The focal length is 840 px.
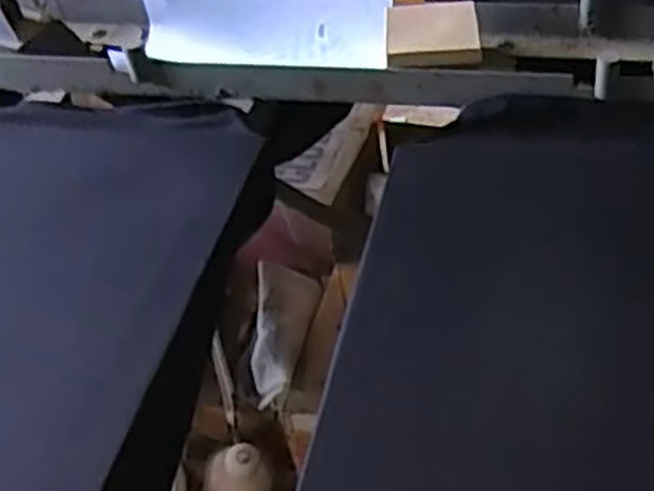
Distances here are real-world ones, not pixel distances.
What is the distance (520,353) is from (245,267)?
1.05 meters

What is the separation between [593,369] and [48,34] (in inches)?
34.45

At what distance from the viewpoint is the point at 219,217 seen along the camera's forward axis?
87.8 centimetres

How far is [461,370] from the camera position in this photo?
2.114 ft

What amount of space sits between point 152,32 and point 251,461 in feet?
2.27

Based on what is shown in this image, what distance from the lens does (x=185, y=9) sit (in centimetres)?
118.3

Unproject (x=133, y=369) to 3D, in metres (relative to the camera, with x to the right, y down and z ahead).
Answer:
(-0.164, 0.107, 0.752)

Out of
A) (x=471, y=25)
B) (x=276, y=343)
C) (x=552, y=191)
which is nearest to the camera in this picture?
(x=552, y=191)

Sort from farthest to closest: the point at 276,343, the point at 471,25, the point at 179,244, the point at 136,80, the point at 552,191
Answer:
the point at 276,343 → the point at 136,80 → the point at 471,25 → the point at 179,244 → the point at 552,191

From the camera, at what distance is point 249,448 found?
1.42m

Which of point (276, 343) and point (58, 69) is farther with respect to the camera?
point (276, 343)

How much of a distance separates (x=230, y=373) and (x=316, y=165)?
0.53m

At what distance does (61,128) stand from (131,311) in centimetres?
41.0

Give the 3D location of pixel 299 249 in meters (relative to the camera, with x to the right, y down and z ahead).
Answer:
(-0.057, 0.010, 1.849)

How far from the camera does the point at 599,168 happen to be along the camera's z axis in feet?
2.61

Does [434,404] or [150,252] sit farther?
[150,252]

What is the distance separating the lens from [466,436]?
620 mm

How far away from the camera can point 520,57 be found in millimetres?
1062

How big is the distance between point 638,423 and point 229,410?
37.64 inches

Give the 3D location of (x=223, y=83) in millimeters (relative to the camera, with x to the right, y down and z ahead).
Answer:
(-125, -200, 1063)

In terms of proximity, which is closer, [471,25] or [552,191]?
[552,191]

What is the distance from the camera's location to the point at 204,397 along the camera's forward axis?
1.49 meters

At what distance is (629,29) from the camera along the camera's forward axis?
1021 mm
